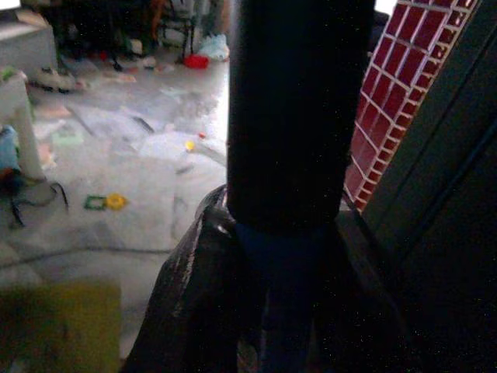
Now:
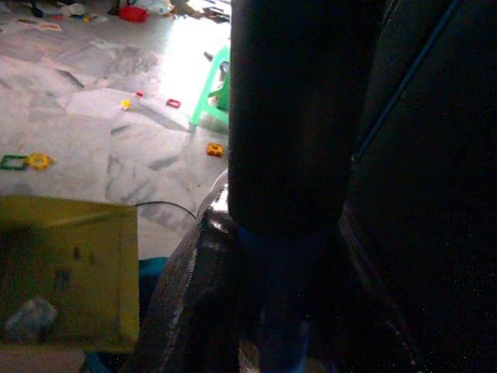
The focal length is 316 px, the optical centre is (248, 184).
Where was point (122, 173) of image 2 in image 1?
[186, 212]
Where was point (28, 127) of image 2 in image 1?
[107, 169]
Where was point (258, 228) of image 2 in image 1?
on the gripper
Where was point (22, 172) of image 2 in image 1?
[102, 212]
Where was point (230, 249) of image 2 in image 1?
on the gripper
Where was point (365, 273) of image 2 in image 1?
on the gripper
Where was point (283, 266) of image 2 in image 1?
on the gripper
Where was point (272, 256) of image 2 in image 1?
on the gripper
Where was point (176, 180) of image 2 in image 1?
hidden
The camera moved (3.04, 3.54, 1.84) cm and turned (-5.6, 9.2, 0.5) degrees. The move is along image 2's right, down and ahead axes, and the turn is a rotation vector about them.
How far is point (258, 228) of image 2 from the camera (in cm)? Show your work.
Same point in image 1: it moves with the camera, so can't triangulate
Depth ≈ 6.3 cm
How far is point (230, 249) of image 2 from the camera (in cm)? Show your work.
Same point in image 1: it moves with the camera, so can't triangulate
Depth ≈ 6.2 cm
